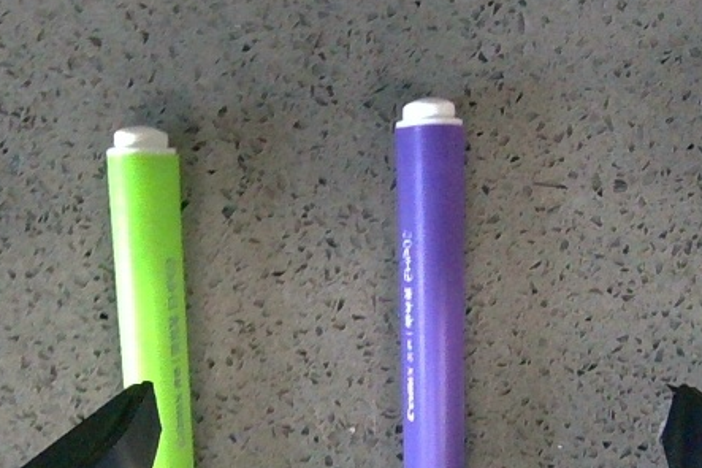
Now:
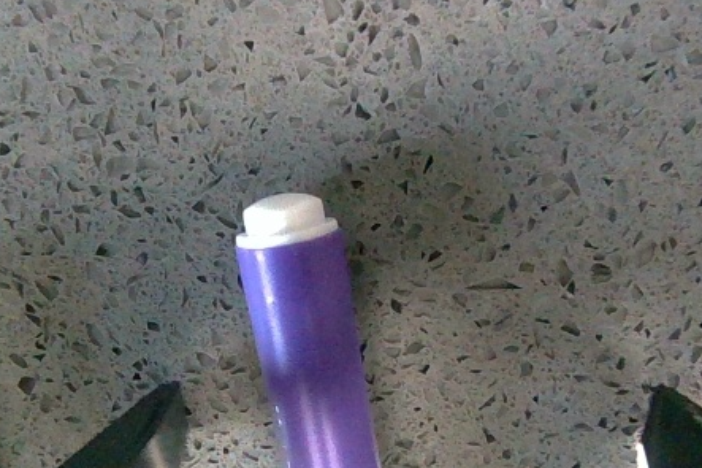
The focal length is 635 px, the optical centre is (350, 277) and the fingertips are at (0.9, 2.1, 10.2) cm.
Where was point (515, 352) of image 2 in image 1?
[558, 232]
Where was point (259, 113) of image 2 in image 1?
[416, 47]
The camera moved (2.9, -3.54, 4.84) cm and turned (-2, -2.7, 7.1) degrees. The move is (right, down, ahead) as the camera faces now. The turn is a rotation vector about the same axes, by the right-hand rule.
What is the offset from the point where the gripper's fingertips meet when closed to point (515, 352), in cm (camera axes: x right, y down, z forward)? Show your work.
In image 1: (558, 232)
Lens distortion: small
Without the rotation = (558, 232) rotated by (2, 2.7, -7.1) degrees = (584, 181)
Shift in y = 181 - 352 = -171 px
Pixels from centre = 181 - 277 = -96 px
Depth = (focal length * move down - pixels from centre * move ahead) / shift = (635 * (-3.54) - (-96) * 4.84) / (-171) = (-2247.9 - (-464.64)) / (-171) = -1783.26 / (-171) = 10.4 cm
Right of the camera = (x - centre x) * depth / focal length = (515 - 350) * 10.4 / 635 = 2.7 cm
Down from the camera = (y - centre y) * depth / focal length = (352 - 277) * 10.4 / 635 = 1.2 cm
From the fingertips = (right, down, depth) - fingertips = (2.7, 1.2, 10.4) - (0.9, 2.1, 10.2) = (1.8, -0.9, 0.2) cm
Between the fingers? maybe
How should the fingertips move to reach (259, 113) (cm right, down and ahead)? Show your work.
In image 1: (416, 47)
Lens distortion: small
Without the rotation = (416, 47) rotated by (2, 2.7, -7.1) degrees = (417, 12)
Shift in x = 417 - 259 = 158 px
Pixels from centre = 417 - 350 = 67 px
Depth = (focal length * move right - pixels from centre * move ahead) / shift = (635 * 2.9 - 67 * 4.84) / 158 = (1841.5 - 324.28) / 158 = 1517.22 / 158 = 9.6 cm
Right of the camera = (x - centre x) * depth / focal length = (259 - 350) * 9.6 / 635 = -1.4 cm
Down from the camera = (y - centre y) * depth / focal length = (113 - 277) * 9.6 / 635 = -2.5 cm
From the fingertips = (right, down, depth) - fingertips = (-1.4, -2.5, 9.6) - (0.9, 2.1, 10.2) = (-2.3, -4.6, -0.6) cm
Between the fingers? no
